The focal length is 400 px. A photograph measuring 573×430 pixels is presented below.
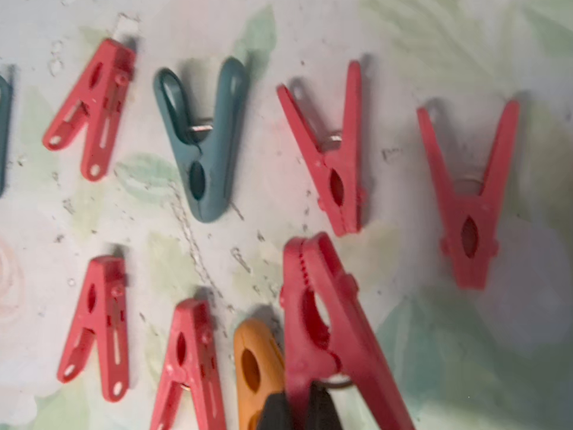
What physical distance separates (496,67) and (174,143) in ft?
0.379

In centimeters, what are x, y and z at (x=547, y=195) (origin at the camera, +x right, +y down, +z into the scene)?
(8.2, -0.6, 12.5)

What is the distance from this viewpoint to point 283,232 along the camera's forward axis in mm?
154

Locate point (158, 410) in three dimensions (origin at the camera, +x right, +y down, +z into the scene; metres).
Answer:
(-0.050, 0.071, 0.164)

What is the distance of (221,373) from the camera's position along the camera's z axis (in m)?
0.167

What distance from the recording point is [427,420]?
0.141 metres

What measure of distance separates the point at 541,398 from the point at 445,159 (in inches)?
2.97

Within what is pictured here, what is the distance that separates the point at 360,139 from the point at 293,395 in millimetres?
84

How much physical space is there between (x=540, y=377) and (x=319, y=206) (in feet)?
0.281

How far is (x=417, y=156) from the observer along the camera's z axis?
0.137m

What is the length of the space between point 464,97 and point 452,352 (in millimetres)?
79

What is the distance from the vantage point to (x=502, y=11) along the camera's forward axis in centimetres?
12.5

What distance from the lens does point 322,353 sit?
9.3 cm

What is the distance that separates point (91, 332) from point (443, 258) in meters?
0.149

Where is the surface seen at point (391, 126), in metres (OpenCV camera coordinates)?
(0.037, -0.029, 0.139)

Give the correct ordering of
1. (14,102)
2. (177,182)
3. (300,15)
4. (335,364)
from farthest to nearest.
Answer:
(14,102) → (177,182) → (300,15) → (335,364)

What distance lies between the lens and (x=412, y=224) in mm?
138

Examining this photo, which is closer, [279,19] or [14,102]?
[279,19]

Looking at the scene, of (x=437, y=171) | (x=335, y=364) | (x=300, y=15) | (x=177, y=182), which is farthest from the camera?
(x=177, y=182)

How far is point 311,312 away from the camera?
0.332ft

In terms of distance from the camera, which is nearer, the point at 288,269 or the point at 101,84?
the point at 288,269

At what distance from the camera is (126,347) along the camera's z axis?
7.11 inches

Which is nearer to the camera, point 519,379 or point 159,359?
point 519,379
